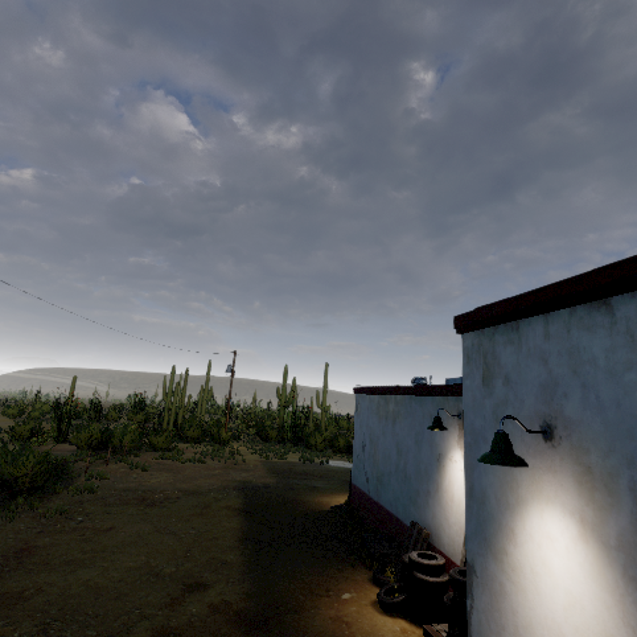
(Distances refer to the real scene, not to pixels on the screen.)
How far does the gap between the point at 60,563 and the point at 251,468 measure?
55.9 feet

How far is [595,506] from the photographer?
3.72 m

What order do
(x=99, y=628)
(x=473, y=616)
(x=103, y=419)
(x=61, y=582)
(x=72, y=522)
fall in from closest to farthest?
(x=473, y=616)
(x=99, y=628)
(x=61, y=582)
(x=72, y=522)
(x=103, y=419)

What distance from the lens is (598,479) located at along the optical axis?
3701 millimetres

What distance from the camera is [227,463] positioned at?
92.2ft

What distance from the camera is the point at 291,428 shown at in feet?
138

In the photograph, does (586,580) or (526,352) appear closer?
(586,580)

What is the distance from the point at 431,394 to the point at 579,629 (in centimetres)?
656

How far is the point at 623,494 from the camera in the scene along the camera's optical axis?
346 centimetres

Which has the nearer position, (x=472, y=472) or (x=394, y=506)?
(x=472, y=472)

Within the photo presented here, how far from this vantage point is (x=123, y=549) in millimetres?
10739

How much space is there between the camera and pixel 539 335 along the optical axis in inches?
177

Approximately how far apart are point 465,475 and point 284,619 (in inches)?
182

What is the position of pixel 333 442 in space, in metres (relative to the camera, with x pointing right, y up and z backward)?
(1.35, -10.64, -37.94)

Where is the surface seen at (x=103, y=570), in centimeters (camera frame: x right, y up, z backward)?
(-450, -524, -944)

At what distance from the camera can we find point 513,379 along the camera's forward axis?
489 centimetres

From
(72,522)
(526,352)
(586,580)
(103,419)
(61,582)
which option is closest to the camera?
(586,580)

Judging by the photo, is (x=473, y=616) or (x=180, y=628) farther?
(x=180, y=628)

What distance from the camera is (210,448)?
1361 inches

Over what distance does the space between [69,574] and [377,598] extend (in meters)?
6.25

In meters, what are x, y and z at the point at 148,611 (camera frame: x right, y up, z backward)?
(-2.95, -5.06, -7.90)

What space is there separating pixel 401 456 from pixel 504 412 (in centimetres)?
743

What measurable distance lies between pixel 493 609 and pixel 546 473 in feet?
6.08
